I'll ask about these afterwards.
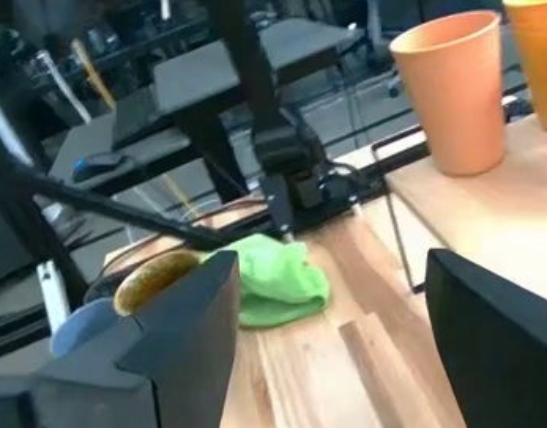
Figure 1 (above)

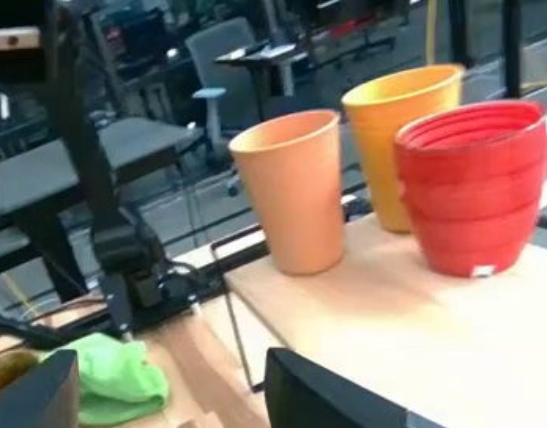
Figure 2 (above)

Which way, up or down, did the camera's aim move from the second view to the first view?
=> down
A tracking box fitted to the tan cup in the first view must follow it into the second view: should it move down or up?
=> down
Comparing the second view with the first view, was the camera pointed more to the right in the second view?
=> yes
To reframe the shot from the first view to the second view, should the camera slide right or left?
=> right
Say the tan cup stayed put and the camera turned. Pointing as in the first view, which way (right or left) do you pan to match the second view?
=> right
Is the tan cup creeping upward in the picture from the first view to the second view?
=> no
